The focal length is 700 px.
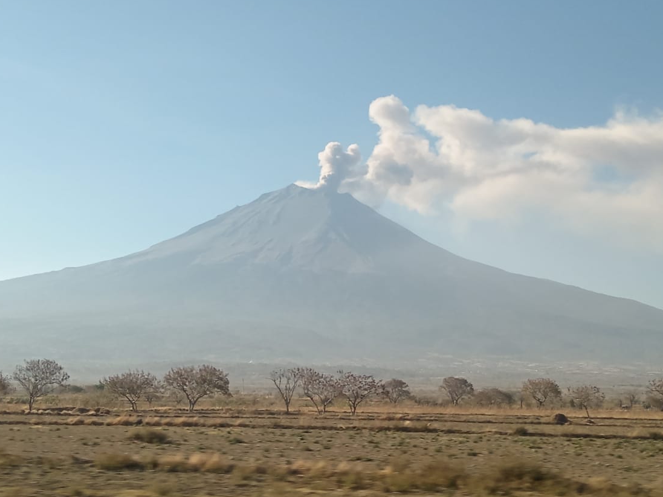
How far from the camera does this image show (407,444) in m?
34.3

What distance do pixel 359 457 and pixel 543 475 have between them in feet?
36.5

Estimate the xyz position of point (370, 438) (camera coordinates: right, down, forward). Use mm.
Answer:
(2104, 10264, 37504)

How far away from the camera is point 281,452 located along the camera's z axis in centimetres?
2851

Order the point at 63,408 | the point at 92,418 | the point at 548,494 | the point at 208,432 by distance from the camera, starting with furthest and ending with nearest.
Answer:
the point at 63,408 > the point at 92,418 > the point at 208,432 > the point at 548,494

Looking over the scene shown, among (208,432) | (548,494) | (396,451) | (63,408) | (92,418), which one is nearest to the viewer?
(548,494)

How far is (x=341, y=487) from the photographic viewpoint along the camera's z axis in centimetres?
1542

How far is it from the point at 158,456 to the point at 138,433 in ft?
36.3

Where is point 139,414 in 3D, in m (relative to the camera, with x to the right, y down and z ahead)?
(-15.25, 13.26, 55.07)

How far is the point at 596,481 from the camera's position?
659 inches

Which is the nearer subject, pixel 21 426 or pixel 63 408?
pixel 21 426

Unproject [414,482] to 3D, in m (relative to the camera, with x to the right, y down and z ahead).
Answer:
(1.87, 5.27, 15.65)

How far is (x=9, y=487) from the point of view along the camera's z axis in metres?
13.8

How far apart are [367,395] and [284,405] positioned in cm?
1157

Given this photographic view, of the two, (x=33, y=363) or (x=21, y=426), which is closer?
(x=21, y=426)

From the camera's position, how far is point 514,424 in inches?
2002

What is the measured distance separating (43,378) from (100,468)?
5922 centimetres

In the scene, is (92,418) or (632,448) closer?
(632,448)

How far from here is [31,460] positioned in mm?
18461

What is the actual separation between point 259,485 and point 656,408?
76.7 m

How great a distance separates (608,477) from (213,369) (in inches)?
2185

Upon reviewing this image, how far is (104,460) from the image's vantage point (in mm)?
18400

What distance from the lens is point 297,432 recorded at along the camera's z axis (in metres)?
40.9
